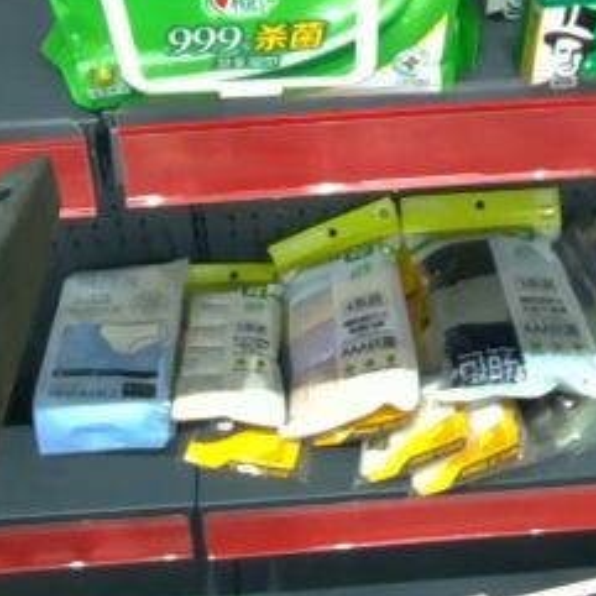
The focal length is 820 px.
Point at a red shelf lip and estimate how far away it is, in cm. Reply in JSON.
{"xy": [545, 137], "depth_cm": 40.4}
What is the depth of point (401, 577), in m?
0.823
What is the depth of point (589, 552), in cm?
81.8
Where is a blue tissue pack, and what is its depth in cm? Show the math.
Position in the image: (105, 382)
Endpoints: (99, 451), (115, 271)
Span in the image = sqrt((115 - 99)**2 + (451 - 271)**2) = 181 px
Physical span ~ 17.4 cm
Distance = focal length * physical span / span in the image = 820 * 17.4 / 181 = 78.8 cm
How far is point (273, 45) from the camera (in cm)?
35.4
